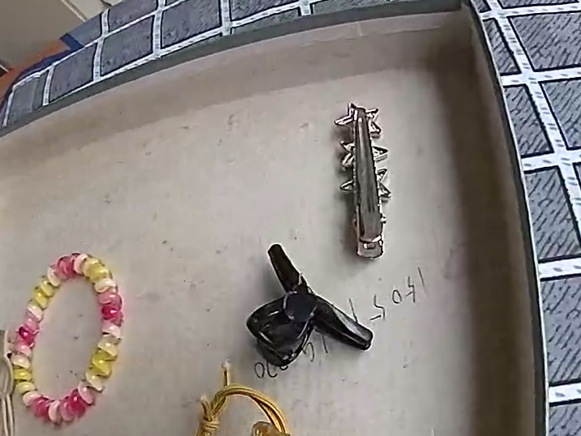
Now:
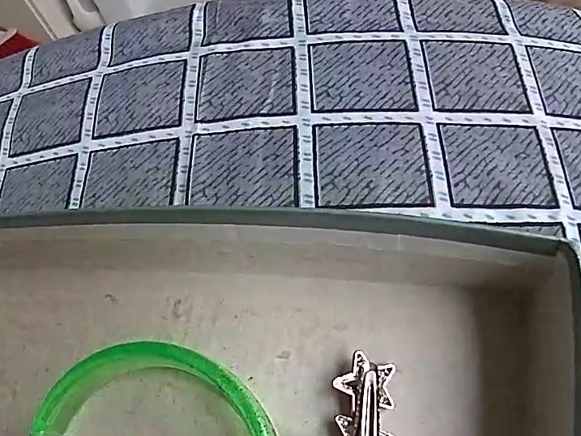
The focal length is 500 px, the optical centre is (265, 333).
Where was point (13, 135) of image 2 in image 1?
[102, 62]
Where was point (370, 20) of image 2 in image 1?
out of view
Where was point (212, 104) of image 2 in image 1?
[241, 8]
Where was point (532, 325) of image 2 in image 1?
[470, 65]
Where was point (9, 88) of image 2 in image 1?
[93, 37]
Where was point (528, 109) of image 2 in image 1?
out of view
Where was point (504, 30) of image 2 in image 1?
out of view
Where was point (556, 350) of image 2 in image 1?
[478, 61]
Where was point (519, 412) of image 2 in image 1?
[476, 121]
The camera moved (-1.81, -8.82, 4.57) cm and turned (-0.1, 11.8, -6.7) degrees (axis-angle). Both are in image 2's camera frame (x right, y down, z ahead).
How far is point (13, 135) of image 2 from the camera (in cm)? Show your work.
Same point in image 1: (102, 62)
Lens distortion: too large to triangulate
Estimated depth ≈ 18.4 cm
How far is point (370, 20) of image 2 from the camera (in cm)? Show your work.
Same point in image 1: out of view, so can't triangulate
Estimated depth ≈ 16.6 cm
